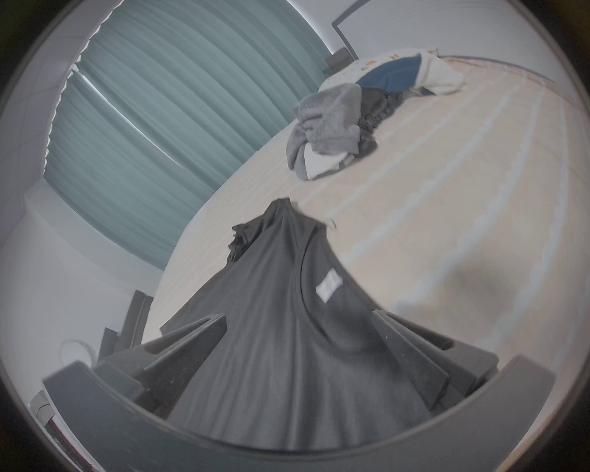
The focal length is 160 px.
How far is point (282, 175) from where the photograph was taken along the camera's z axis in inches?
17.48

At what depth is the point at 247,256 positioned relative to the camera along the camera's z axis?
298 mm

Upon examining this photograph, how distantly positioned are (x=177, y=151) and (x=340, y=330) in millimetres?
1773

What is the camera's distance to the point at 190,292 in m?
0.42

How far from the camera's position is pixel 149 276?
1793mm

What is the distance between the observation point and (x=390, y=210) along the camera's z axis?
17.6 centimetres

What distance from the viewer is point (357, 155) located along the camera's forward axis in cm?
26.3

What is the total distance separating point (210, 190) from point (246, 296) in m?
1.59

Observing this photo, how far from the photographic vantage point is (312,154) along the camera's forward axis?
11.71 inches

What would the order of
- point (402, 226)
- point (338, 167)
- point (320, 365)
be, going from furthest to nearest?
point (338, 167) > point (402, 226) > point (320, 365)

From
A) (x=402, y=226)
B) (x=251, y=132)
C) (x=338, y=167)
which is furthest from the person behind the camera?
(x=251, y=132)

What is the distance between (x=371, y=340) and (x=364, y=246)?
9.9 centimetres

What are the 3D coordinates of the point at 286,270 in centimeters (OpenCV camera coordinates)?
(-1.2, 4.9, 22.1)

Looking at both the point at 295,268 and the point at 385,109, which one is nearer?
the point at 295,268

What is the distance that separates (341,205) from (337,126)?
0.449 feet

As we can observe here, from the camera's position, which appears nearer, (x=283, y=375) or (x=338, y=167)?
(x=283, y=375)

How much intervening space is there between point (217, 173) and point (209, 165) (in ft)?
0.37

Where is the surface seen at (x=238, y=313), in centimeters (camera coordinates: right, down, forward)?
(-9.2, 12.6, 23.6)

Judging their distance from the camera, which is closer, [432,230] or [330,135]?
[432,230]

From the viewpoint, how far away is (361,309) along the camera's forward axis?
0.448 ft

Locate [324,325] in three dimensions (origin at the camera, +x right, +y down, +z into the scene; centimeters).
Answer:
(3.0, 9.2, 15.0)

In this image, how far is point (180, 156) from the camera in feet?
3.97

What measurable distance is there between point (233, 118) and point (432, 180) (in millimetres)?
1527
